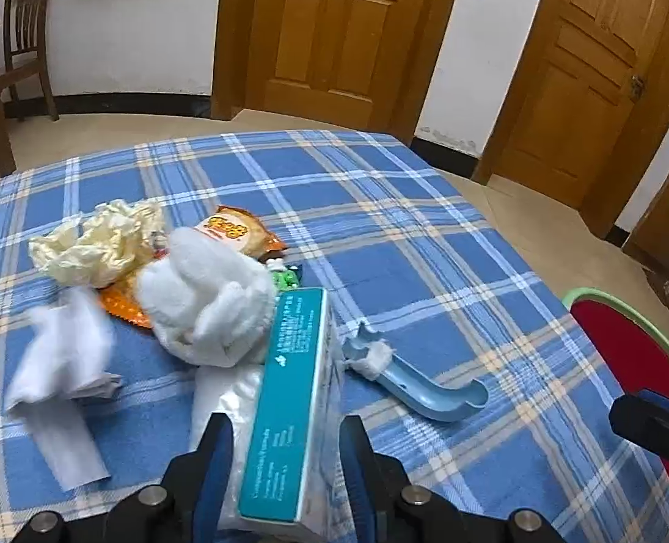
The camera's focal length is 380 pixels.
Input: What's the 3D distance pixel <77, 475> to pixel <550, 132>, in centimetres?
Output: About 232.4 cm.
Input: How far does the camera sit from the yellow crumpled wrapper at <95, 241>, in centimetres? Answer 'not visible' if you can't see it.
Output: Roughly 15.6 cm from the viewpoint.
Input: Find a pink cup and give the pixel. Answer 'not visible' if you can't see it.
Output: not visible
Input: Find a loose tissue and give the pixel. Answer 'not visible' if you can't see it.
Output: <64, 352>
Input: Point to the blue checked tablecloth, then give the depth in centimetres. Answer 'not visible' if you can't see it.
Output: <420, 266>, 25.3 cm
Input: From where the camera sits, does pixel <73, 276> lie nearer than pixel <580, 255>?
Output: yes
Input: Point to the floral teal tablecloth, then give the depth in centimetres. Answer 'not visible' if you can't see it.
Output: not visible
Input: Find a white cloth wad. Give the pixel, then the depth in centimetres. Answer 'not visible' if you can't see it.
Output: <204, 297>, 11.0 cm
